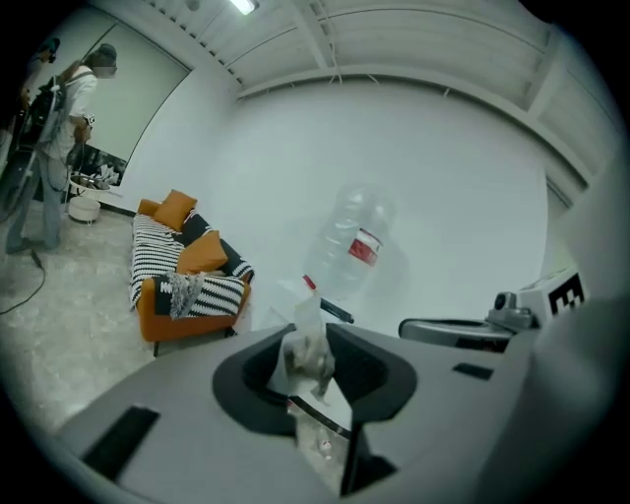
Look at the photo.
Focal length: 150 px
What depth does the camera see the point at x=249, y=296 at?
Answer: Around 100.8 cm.
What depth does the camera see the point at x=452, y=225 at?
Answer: Around 59.4 cm.
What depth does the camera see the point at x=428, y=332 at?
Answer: Around 10.2 cm.
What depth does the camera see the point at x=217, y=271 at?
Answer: Around 93.8 cm.
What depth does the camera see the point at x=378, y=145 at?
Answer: Around 80.9 cm.
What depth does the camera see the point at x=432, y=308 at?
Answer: Around 58.3 cm.
